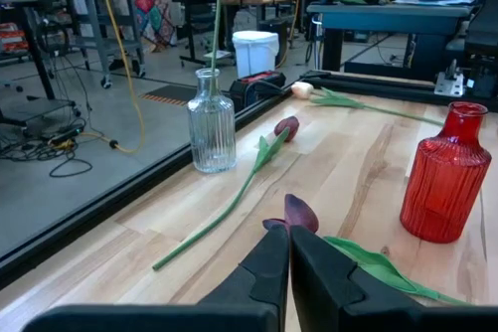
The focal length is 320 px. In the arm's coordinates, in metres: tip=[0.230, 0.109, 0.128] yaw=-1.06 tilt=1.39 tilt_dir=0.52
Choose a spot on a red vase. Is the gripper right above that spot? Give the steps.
Red vase: at (445, 173)
Spot straight below the gripper: below the image
Gap right in the image ≈ 0.150 m
Gap up in the image ≈ 0.162 m
Image right, in the arm's axes = (cos(yaw), sin(yaw)) = (cos(-1.06), sin(-1.06)) = (0.489, -0.872)
Image up, in the arm's axes = (-sin(yaw), cos(yaw)) = (0.872, 0.489)
Move = gap right · image right + gap up · image up = 0.150 · (0.489, -0.872) + 0.162 · (0.872, 0.489) = (0.215, -0.052) m
Goal = tip + move = (0.230, 0.109) + (0.215, -0.052) = (0.445, 0.057) m
Length of the move = √(0.215² + (-0.052)²) = 0.221 m
Lined up (within 0.02 m)? 0.221 ≥ 0.02, so no
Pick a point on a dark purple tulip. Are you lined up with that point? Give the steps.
Dark purple tulip: at (301, 211)
Spot straight below the gripper: below the image
Gap right in the image ≈ 0.026 m
Gap up in the image ≈ 0.163 m
Image right, in the arm's axes = (cos(yaw), sin(yaw)) = (cos(-1.06), sin(-1.06)) = (0.489, -0.872)
Image up, in the arm's axes = (-sin(yaw), cos(yaw)) = (0.872, 0.489)
Move = gap right · image right + gap up · image up = 0.026 · (0.489, -0.872) + 0.163 · (0.872, 0.489) = (0.155, 0.057) m
Goal = tip + move = (0.230, 0.109) + (0.155, 0.057) = (0.385, 0.166) m
Length of the move = √(0.155² + 0.057²) = 0.165 m
Lined up (within 0.02 m)? 0.165 ≥ 0.02, so no
